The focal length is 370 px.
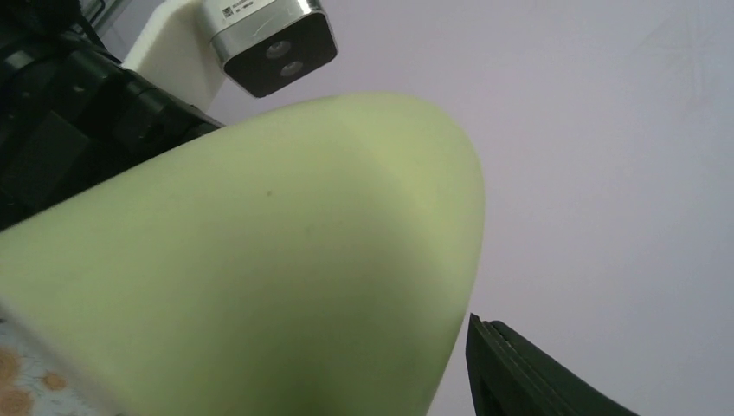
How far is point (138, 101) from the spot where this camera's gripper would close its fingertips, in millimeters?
97

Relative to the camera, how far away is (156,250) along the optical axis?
57 millimetres

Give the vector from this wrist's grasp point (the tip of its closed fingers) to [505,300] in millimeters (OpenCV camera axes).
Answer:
(163, 74, 354)

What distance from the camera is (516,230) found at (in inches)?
17.54

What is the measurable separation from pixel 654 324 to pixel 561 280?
0.335 feet

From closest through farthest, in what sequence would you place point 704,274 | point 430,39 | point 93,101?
point 93,101 < point 704,274 < point 430,39

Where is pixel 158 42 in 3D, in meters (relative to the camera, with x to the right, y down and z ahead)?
(-0.071, -0.057, 0.125)

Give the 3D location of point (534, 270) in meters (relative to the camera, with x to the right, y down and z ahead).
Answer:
(0.197, 0.070, 0.439)

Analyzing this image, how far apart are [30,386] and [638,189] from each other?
66.3 centimetres

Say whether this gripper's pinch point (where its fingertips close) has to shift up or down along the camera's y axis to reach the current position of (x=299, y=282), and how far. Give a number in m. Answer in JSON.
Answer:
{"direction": "up", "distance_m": 0.021}

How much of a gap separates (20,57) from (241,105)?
46.5cm

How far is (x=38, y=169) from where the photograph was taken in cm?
10.3

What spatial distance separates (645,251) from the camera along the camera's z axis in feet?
1.327

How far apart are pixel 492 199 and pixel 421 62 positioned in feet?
0.645

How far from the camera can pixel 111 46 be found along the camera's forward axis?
65.9 centimetres

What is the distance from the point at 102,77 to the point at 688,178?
50.7 centimetres

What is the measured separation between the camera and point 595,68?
420mm

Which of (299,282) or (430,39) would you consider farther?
(430,39)

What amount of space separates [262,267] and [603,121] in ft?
1.530

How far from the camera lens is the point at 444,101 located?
47.0cm

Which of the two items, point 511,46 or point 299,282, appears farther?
point 511,46

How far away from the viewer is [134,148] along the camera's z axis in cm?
10.9

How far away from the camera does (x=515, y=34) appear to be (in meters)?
0.445

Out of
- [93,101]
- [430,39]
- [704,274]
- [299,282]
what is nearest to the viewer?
[299,282]

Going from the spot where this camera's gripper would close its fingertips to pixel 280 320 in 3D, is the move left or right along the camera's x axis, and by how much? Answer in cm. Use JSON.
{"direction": "left", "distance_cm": 1.7}

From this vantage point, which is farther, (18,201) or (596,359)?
(596,359)

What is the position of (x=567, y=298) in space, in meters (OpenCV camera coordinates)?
(0.231, 0.101, 0.429)
